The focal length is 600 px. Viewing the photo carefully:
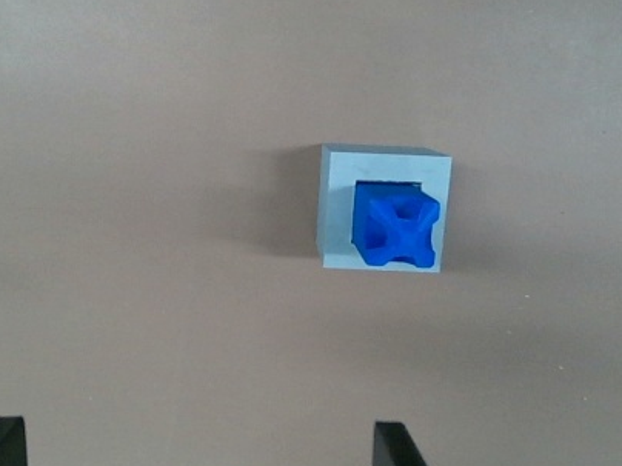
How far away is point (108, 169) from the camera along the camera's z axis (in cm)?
51.0

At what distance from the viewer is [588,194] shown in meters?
0.550

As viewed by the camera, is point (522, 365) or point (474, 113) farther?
point (522, 365)

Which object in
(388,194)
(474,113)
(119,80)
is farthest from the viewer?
(474,113)

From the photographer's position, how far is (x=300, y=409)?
0.579 metres

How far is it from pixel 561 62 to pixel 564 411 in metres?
0.327

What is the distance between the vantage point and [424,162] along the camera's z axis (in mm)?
454

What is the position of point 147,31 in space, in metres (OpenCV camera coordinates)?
(-0.139, -0.171, 0.486)

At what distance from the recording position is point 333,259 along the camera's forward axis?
1.522 feet

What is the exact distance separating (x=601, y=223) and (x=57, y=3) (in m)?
0.512

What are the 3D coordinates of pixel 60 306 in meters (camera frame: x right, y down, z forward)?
(-0.234, 0.069, 0.535)

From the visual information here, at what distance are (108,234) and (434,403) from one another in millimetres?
348

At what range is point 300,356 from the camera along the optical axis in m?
0.565

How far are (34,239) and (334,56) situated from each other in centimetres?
31.4

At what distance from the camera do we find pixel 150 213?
52.2 cm

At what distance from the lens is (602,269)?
0.568m

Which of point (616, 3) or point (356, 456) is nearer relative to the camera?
point (616, 3)

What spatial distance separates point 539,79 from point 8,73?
0.456 m

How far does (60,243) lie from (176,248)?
10.6 centimetres

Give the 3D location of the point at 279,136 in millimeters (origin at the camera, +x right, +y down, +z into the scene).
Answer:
(-28, -85, 516)

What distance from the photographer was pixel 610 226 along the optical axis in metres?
0.559

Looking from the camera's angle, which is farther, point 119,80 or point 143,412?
point 143,412

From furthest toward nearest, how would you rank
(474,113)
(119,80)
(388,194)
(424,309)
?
(424,309) → (474,113) → (119,80) → (388,194)
